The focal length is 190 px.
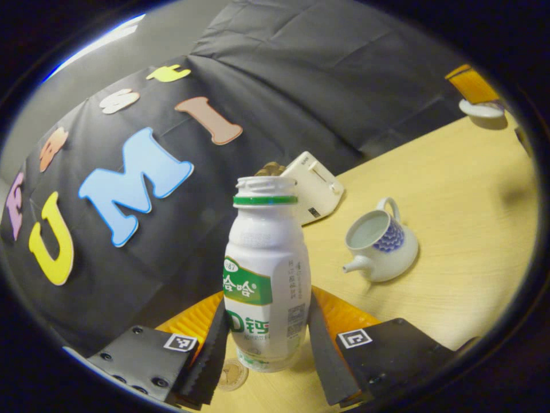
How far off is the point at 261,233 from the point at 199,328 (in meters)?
0.073

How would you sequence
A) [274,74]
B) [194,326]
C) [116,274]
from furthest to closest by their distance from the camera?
[274,74] > [116,274] > [194,326]

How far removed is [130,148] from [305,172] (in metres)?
0.561

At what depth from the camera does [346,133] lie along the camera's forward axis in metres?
0.580

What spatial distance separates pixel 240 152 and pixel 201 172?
155 mm

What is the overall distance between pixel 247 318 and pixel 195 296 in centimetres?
45.9

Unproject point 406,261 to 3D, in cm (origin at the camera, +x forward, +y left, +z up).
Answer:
(15.8, -14.9, -6.8)

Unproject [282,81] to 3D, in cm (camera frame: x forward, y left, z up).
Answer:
(57.3, -3.9, 56.7)

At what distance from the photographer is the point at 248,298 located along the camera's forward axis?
9.0 cm

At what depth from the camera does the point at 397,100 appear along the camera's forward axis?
1.389ft

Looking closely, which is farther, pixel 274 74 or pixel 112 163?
pixel 274 74

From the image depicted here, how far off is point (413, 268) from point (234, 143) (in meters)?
0.614

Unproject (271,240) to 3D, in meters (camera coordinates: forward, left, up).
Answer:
(0.094, 0.002, -0.020)

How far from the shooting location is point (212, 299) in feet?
0.359

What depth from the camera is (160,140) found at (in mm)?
484

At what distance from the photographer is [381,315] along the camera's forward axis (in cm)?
14.4

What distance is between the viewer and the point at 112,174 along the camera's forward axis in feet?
1.327

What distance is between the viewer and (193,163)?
512 mm

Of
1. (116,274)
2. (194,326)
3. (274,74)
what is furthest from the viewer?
(274,74)

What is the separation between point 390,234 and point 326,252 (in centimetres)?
20.4

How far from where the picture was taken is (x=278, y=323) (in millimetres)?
91

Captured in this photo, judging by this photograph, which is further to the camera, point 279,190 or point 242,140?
point 242,140

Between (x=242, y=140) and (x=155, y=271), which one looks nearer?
(x=155, y=271)
